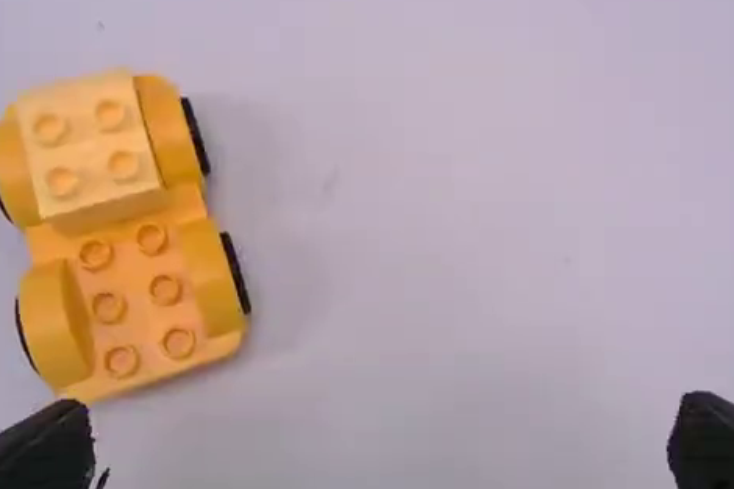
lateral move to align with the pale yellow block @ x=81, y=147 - 8.4 cm to the left
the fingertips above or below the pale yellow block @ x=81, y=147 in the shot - below
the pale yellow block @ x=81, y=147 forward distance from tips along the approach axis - 8.9 cm
